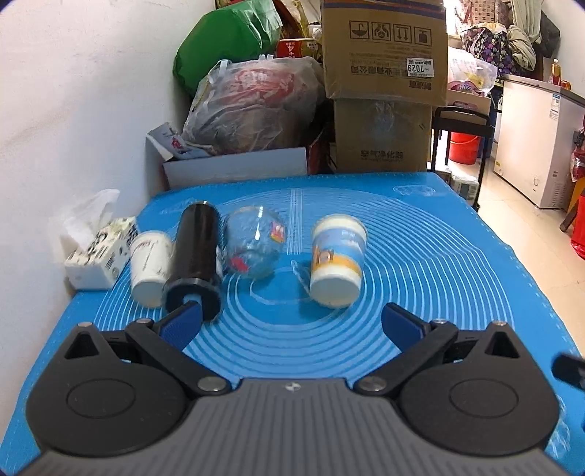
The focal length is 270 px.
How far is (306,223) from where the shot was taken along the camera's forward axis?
1.441 feet

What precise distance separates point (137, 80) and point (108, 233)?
0.406 m

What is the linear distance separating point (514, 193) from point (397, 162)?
1577 mm

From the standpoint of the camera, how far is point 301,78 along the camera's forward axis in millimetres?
602

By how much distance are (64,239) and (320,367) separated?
16.58 inches

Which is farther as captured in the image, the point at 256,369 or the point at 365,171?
the point at 365,171

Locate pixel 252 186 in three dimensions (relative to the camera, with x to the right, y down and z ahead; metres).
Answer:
(-0.089, -0.115, 0.587)

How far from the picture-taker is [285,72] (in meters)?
0.591

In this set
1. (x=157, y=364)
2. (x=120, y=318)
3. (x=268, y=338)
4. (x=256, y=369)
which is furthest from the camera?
(x=120, y=318)

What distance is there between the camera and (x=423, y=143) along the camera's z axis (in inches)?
23.24

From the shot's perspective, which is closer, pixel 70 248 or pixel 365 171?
pixel 70 248

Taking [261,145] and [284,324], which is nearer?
[284,324]

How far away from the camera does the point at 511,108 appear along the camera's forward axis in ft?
4.471

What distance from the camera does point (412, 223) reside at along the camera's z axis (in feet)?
1.343

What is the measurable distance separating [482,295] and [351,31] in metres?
0.496

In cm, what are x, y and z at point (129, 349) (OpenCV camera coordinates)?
(-5.9, 4.0, 8.0)

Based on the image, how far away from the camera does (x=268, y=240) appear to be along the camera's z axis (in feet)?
1.008

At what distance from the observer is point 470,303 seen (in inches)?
10.34

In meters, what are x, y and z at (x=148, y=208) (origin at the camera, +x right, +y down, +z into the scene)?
(-0.328, -0.070, 0.556)

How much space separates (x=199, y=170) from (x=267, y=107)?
0.721 feet

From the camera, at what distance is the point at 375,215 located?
440mm

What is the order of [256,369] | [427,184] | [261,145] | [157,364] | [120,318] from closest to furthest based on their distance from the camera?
[157,364] → [256,369] → [120,318] → [427,184] → [261,145]

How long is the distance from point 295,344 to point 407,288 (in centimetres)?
14.7
